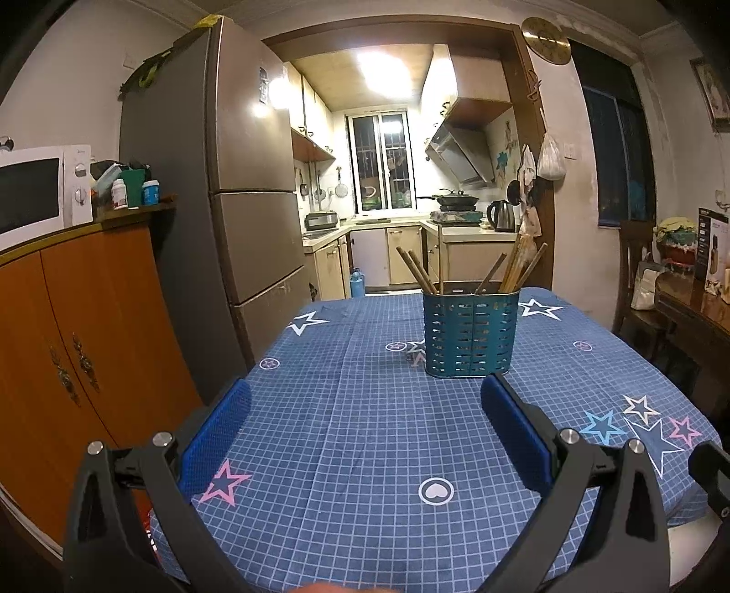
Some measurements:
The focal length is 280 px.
nearer the camera, the surface at (x=288, y=527) or the tall fridge located at (x=246, y=192) ... surface at (x=288, y=527)
the teal perforated utensil holder located at (x=471, y=334) observed depth (mm) ... 396
camera distance the surface at (x=193, y=118) minus the surface at (x=560, y=415) (mm) ... 328
depth reading for the blue checked star cloth located at (x=365, y=433) (mm) ... 336
nearer item, the surface at (x=515, y=212) vs the surface at (x=162, y=298) ... surface at (x=162, y=298)
measured depth of the surface at (x=223, y=299) (mm) ... 802
